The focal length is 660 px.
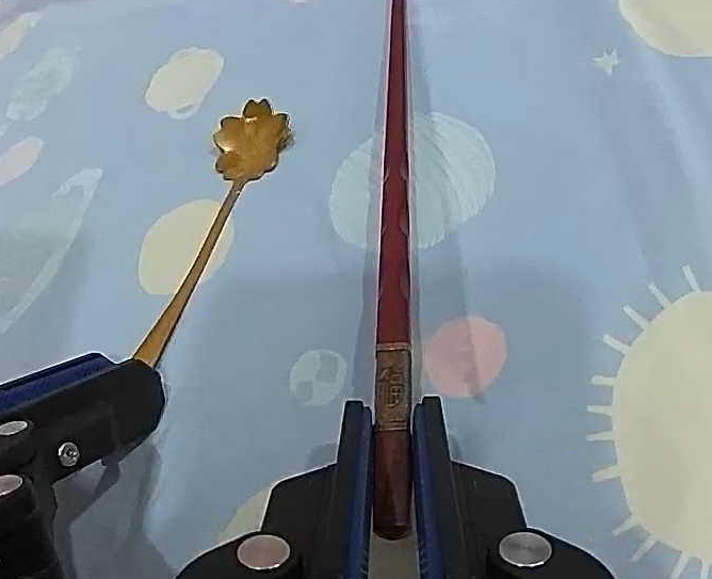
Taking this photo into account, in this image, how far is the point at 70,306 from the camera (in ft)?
0.640

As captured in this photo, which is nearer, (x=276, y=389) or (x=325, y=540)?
(x=325, y=540)

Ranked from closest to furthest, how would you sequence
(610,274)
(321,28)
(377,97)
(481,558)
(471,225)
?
(481,558), (610,274), (471,225), (377,97), (321,28)

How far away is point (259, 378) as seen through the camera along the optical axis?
158 mm

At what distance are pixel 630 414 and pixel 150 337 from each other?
124 millimetres

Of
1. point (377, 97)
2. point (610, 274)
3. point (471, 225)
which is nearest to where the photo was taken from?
point (610, 274)

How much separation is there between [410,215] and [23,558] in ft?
0.401

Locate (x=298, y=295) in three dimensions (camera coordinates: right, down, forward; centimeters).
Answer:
(-1.4, 0.2, 16.8)

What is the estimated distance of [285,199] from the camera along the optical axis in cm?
19.0

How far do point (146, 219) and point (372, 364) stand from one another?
9.9cm

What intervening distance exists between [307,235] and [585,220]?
7.3 centimetres

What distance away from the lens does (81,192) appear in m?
0.228

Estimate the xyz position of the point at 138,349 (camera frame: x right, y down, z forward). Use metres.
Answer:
(-0.060, 0.017, 0.176)

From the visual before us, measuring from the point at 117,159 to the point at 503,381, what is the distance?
16.7 cm

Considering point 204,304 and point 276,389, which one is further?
point 204,304

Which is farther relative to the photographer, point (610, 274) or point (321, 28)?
point (321, 28)

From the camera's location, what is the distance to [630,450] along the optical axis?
12.0 centimetres

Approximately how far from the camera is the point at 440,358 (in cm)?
14.6

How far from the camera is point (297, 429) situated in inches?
5.78

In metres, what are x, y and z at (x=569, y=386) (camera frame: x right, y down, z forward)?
(0.044, 0.021, 0.132)

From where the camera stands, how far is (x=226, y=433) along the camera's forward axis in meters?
0.152

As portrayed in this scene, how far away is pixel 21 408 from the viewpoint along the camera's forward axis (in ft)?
0.401

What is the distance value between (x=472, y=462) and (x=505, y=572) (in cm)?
5.6
